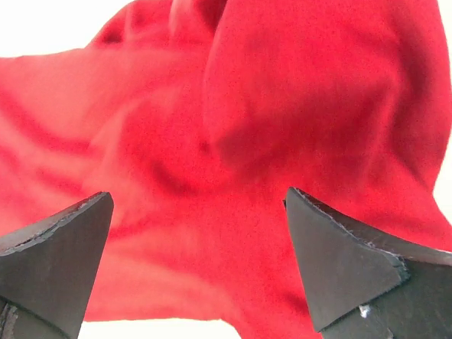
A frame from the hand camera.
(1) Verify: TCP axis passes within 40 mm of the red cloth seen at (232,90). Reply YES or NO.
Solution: YES
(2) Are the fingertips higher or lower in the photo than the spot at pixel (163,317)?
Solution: higher
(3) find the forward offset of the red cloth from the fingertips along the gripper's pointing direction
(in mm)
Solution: 71 mm
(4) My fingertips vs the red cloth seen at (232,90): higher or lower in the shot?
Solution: lower
